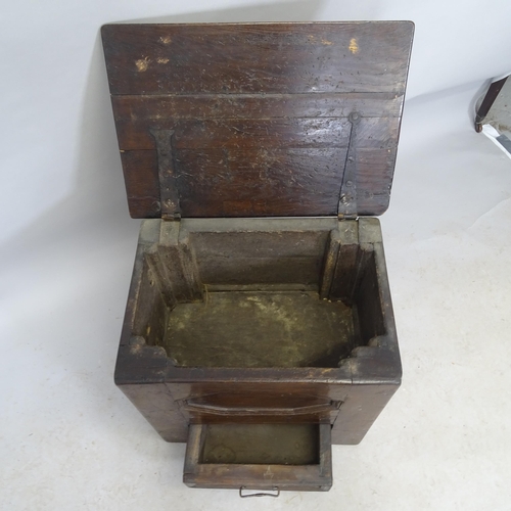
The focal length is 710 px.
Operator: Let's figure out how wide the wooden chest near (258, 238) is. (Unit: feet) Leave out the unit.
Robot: 1.3
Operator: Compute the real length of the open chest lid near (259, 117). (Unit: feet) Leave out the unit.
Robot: 1.5
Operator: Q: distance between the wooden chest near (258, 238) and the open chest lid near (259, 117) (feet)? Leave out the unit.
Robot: 0.7
